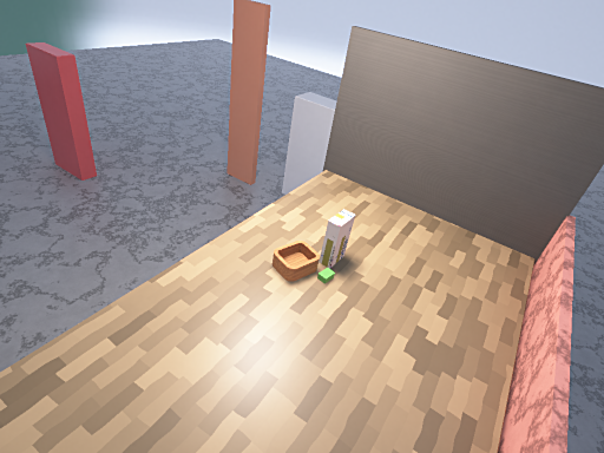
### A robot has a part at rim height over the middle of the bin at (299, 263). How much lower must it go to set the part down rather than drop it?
3 cm

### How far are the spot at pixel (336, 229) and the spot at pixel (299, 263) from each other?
13 cm

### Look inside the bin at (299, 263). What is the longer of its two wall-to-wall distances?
8 cm

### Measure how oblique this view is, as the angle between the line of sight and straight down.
55°

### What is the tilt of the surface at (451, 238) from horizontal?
0°

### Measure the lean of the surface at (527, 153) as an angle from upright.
0°

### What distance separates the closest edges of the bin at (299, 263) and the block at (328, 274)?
2 cm

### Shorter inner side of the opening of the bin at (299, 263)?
6 cm

